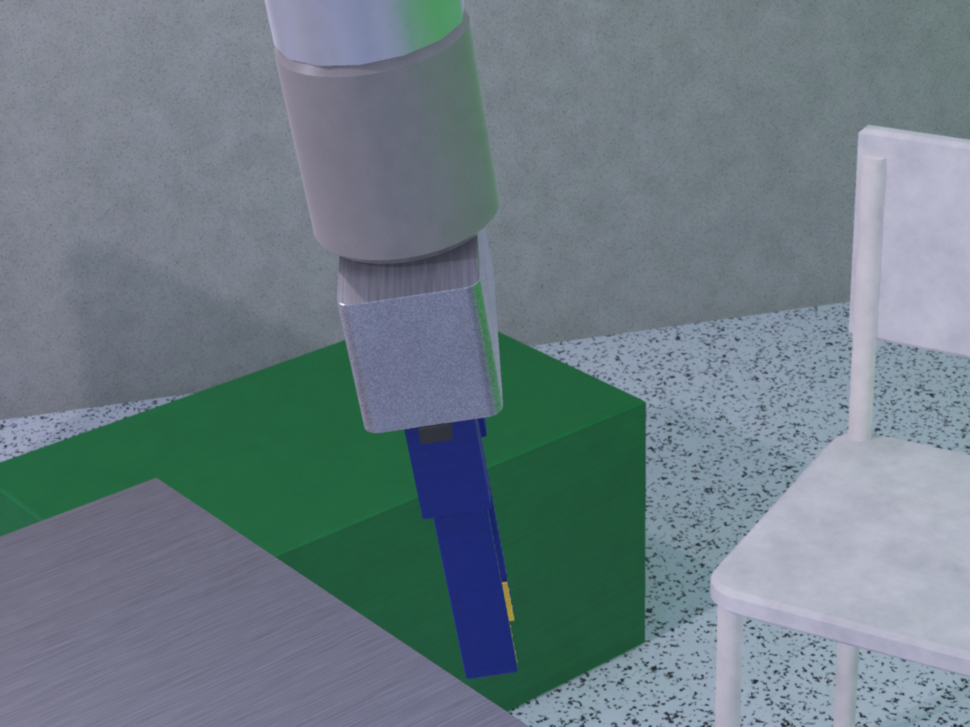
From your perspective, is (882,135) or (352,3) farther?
(882,135)

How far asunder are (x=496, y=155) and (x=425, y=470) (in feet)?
10.201

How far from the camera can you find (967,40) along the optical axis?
12.801ft

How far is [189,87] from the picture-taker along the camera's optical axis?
355.4 cm

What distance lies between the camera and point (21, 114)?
3.498 m

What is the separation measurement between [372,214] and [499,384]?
2.58 inches

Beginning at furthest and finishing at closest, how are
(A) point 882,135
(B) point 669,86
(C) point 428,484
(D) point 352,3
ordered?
(B) point 669,86
(A) point 882,135
(C) point 428,484
(D) point 352,3

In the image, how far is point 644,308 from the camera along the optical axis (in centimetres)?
395.6

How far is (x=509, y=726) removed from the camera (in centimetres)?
122.0

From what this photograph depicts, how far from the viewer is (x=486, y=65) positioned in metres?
3.675

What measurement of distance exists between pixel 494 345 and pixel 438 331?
0.089 ft

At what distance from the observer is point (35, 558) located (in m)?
1.408

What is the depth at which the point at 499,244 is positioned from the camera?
3.823 meters

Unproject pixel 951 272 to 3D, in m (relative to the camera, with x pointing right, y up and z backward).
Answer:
(0.533, 0.104, -2.428)

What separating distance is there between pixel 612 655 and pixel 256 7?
1.273 metres

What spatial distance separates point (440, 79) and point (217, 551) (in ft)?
2.775

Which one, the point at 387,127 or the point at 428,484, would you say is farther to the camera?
the point at 428,484

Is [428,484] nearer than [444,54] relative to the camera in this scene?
No

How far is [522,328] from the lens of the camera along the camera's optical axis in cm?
390.6

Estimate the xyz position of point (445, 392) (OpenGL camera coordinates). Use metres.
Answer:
(-0.012, -0.009, -0.632)

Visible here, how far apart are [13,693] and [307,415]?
157.0 centimetres

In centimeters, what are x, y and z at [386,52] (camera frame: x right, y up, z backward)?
(-2.8, 8.7, -59.6)

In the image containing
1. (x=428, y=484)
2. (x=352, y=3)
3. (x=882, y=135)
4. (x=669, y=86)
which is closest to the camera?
(x=352, y=3)
